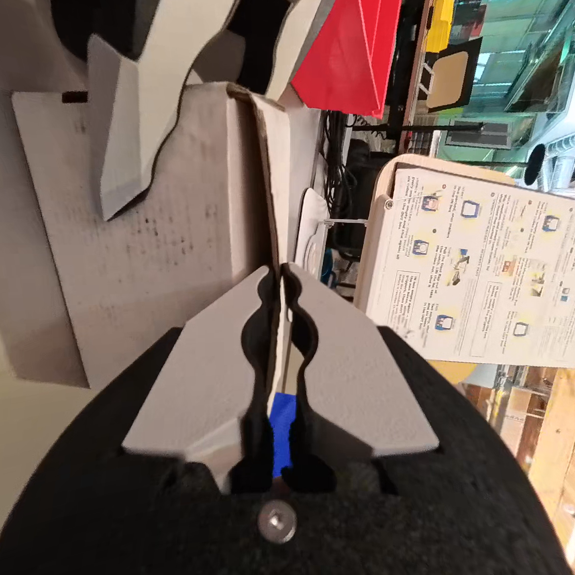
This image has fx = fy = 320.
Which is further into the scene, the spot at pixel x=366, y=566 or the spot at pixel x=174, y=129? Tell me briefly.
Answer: I'd go with the spot at pixel x=174, y=129.
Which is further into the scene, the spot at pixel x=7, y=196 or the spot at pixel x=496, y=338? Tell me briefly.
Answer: I'd go with the spot at pixel x=496, y=338.
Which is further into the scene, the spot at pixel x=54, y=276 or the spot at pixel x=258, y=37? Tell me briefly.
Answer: I'd go with the spot at pixel x=54, y=276.
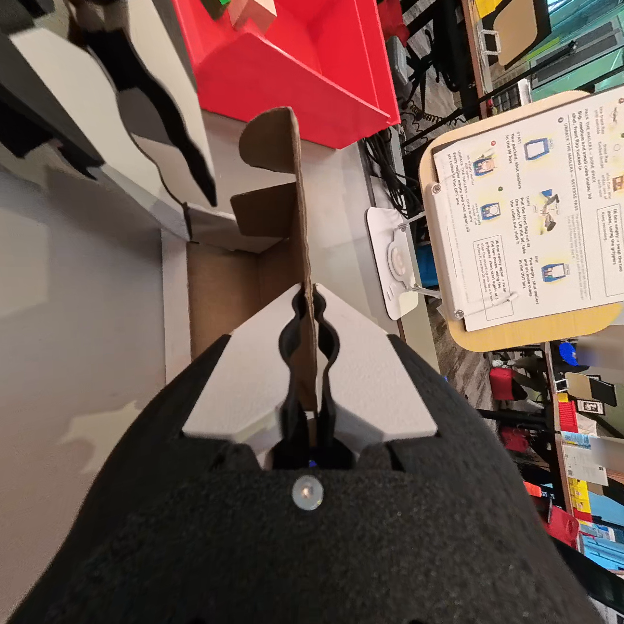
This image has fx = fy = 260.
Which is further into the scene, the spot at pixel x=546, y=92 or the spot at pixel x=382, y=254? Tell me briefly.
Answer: I'd go with the spot at pixel x=546, y=92.
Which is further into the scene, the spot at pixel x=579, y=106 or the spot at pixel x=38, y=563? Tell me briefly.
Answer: I'd go with the spot at pixel x=579, y=106.
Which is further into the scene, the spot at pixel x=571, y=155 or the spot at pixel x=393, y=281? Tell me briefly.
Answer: I'd go with the spot at pixel x=393, y=281.
